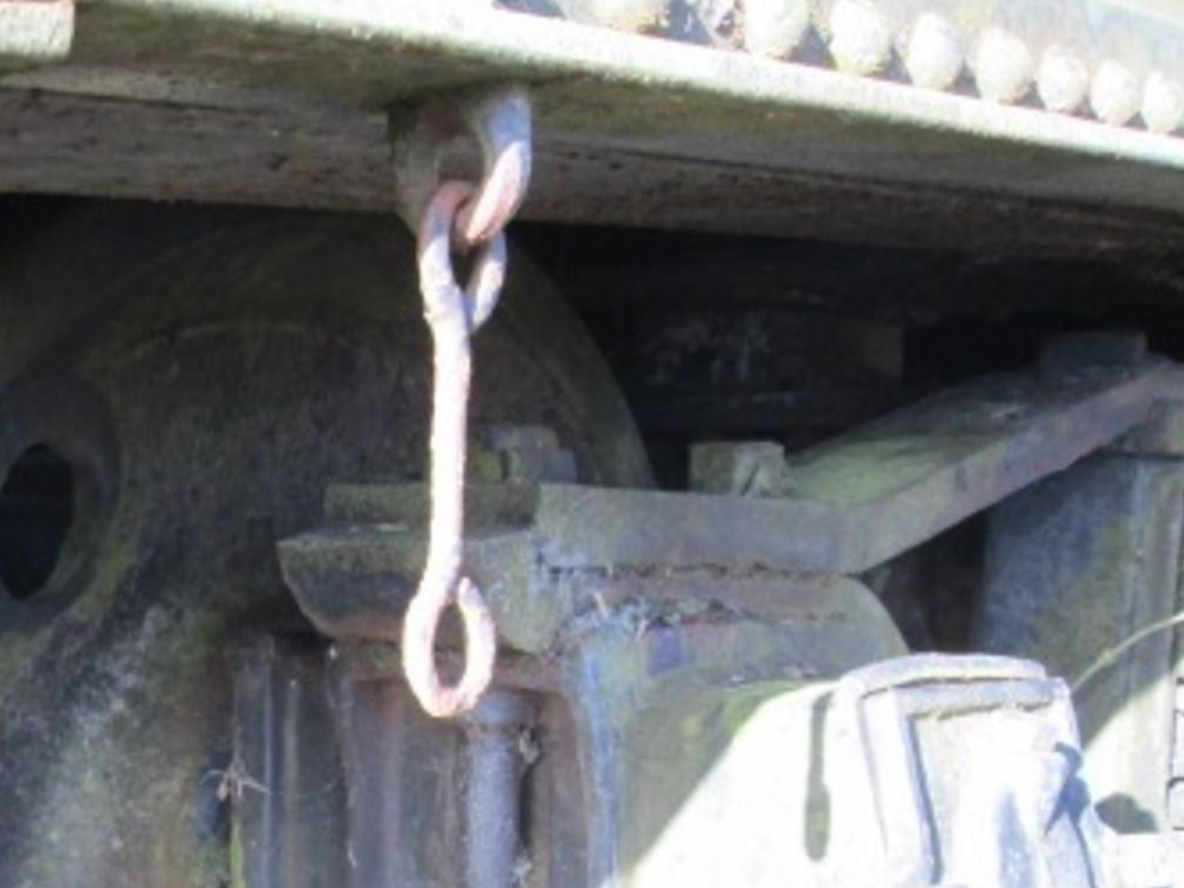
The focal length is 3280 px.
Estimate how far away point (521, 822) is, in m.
2.187
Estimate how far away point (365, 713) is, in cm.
222.5
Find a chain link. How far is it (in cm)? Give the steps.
Location: (452, 386)
Endpoints: (435, 714), (484, 104)
Span in the image = sqrt((484 - 435)^2 + (714 - 104)^2) = 612 px
True span: about 32.4 cm
Distance = focal length * true span / span in the image = 3280 * 32.4 / 612 = 173.6 cm
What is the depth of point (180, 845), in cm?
234.3
